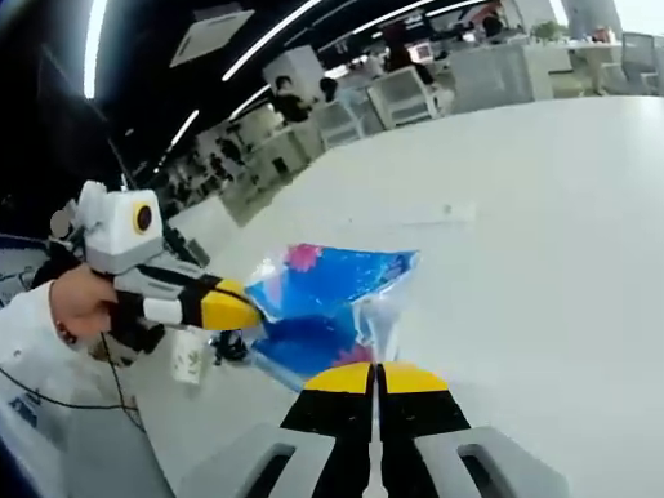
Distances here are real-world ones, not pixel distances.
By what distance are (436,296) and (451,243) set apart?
9.1cm

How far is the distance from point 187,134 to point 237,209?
2126 millimetres

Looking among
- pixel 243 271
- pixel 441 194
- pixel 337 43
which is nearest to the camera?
pixel 441 194

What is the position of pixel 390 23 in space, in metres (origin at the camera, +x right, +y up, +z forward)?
(0.592, 2.712, 2.397)

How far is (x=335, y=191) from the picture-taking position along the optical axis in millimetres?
720

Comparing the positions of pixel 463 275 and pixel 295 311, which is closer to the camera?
pixel 295 311

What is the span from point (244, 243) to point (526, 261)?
2.358ft

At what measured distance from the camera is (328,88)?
2.626 metres

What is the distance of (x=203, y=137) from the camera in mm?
4872

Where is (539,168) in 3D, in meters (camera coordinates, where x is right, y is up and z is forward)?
(0.352, 0.139, 0.353)

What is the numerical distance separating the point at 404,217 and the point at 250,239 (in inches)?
19.44

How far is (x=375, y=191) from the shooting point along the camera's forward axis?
59.5cm

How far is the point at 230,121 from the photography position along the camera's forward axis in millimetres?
4920

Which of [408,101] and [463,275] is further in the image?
[408,101]

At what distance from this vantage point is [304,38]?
4.167 metres

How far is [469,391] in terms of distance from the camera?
191mm

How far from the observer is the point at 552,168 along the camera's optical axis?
1.095ft

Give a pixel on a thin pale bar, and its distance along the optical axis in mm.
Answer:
(422,213), 436 mm
